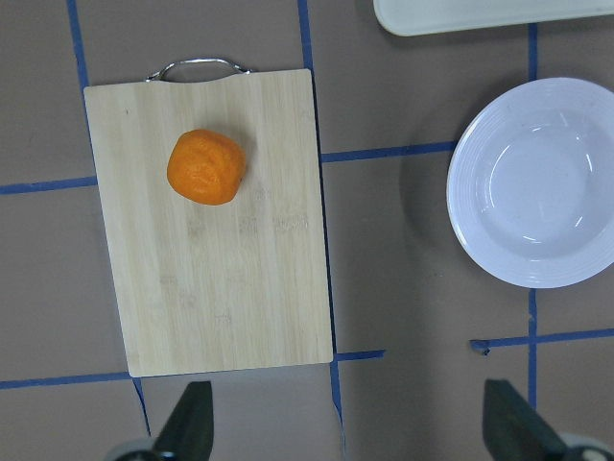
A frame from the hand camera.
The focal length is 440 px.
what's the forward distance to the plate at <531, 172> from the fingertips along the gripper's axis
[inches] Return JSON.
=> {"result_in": 13.6}
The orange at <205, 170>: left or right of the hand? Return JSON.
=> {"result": "left"}
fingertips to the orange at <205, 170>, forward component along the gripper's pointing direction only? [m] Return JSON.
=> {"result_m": 0.264}
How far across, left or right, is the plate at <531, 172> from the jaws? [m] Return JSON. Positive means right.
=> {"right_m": 0.231}
